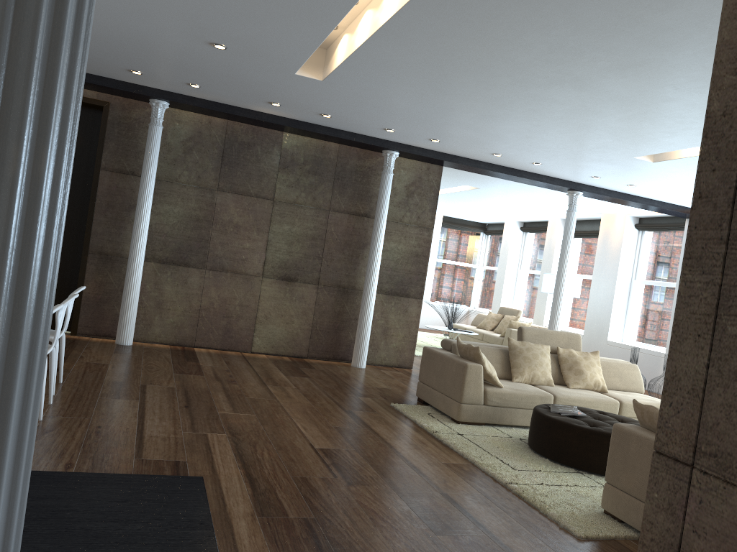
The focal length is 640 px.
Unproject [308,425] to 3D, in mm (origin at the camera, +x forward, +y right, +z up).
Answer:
(5078, -478, -1194)

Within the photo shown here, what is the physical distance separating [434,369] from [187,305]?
11.0ft

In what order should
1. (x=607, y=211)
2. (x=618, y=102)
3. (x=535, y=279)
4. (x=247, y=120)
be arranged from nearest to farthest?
(x=618, y=102) < (x=247, y=120) < (x=607, y=211) < (x=535, y=279)

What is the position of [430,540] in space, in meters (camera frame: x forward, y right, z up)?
(3.20, 0.31, -1.33)

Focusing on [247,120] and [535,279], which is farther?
[535,279]

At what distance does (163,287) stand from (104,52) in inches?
113

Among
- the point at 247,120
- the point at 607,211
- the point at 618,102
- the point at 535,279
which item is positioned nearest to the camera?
the point at 618,102

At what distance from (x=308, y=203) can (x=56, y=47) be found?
26.3 ft

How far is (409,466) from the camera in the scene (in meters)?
4.41

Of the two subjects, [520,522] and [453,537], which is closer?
[453,537]

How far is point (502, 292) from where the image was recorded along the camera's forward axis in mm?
15412

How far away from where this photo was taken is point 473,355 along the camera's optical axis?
19.5 ft

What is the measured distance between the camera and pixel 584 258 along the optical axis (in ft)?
43.4

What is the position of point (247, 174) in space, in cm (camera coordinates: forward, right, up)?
(813, -154, 130)

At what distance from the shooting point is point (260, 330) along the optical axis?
27.2ft

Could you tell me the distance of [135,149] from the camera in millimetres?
7685

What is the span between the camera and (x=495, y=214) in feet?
48.3

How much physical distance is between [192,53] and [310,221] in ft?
10.1

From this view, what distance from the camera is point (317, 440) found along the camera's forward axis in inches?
185

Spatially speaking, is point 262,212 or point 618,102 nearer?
point 618,102

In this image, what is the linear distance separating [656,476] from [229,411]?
4.28 metres

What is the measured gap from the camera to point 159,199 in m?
7.80

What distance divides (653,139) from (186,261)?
18.0 feet
